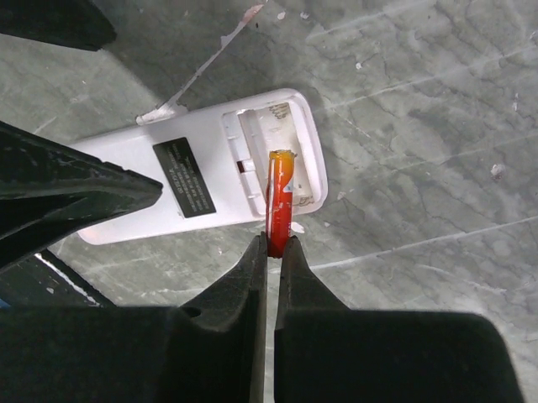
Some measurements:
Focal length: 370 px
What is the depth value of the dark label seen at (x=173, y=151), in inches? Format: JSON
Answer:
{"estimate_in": 6.2}
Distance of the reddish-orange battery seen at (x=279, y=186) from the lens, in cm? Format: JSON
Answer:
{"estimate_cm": 14.3}
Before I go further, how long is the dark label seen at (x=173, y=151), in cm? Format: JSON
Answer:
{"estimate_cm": 3.6}
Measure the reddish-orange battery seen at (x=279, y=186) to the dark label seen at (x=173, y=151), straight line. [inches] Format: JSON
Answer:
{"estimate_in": 2.0}
